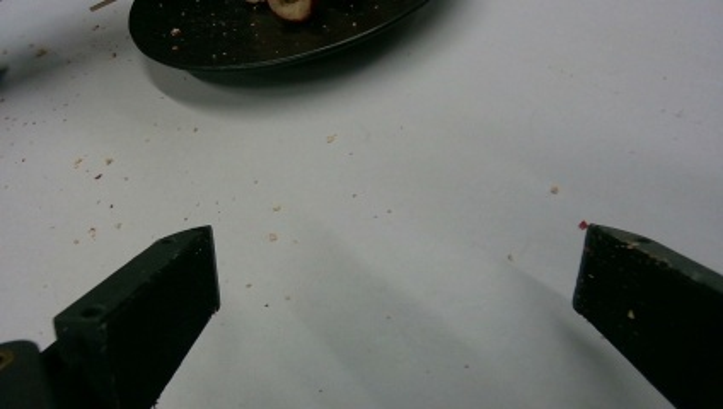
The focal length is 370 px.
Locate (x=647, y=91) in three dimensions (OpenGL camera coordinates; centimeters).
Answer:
(11.3, 4.5, -14.5)

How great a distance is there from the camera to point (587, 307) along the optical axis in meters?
0.090

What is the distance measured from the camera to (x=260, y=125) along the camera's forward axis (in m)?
0.177

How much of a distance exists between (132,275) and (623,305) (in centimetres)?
9.3

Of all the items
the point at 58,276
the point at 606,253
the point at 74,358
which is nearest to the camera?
the point at 74,358

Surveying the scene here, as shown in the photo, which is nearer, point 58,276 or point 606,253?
point 606,253

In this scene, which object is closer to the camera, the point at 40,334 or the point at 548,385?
the point at 548,385

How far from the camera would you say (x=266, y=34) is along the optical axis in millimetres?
200

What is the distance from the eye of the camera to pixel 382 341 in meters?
0.110

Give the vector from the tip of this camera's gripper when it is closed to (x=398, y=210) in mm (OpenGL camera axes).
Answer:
(5, 4, -24)

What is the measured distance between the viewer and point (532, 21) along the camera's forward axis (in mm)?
184

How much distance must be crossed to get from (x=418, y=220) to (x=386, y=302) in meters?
0.032

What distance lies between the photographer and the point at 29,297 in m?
0.144

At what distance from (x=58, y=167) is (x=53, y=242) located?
5.1 centimetres

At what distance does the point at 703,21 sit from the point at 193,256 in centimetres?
22.1

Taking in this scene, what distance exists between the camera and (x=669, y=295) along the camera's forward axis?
6.4cm

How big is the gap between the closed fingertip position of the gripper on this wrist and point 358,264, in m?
0.022

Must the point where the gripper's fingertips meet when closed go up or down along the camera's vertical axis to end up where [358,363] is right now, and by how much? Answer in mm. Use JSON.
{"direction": "down", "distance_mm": 40}

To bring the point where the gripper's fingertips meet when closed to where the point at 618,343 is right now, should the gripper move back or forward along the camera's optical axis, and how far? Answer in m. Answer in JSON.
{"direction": "back", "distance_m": 0.038}

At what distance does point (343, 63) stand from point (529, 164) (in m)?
0.108

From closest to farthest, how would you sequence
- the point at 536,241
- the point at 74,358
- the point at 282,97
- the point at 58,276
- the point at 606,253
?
the point at 74,358 < the point at 606,253 < the point at 536,241 < the point at 58,276 < the point at 282,97

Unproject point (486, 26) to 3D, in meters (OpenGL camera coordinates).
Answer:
(0.064, 0.091, -0.188)

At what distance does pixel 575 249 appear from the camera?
11.5 centimetres

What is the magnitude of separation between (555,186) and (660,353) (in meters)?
0.073

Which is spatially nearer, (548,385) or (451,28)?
(548,385)

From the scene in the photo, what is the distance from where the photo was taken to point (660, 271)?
0.212 ft

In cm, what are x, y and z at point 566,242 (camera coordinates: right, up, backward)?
(6.5, -1.2, -11.7)
